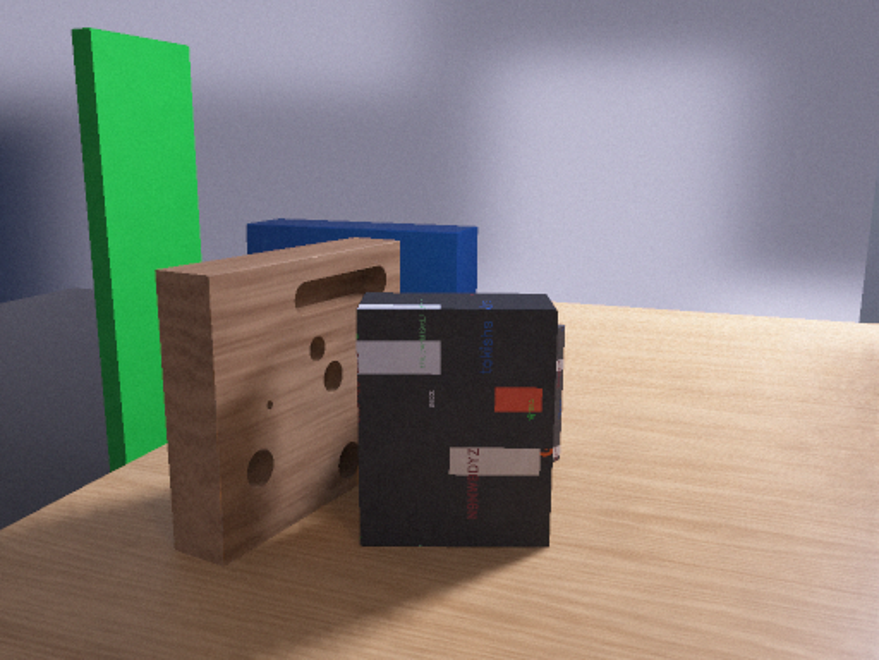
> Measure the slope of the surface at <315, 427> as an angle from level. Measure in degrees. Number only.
90
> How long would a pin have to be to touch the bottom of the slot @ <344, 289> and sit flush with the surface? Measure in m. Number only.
0.02
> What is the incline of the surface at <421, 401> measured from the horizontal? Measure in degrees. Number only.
90
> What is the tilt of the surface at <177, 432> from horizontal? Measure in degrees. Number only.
90
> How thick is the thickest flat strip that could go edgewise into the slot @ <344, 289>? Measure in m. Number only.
0.02
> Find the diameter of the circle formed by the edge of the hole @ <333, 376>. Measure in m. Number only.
0.02
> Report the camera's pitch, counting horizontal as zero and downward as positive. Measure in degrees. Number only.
13
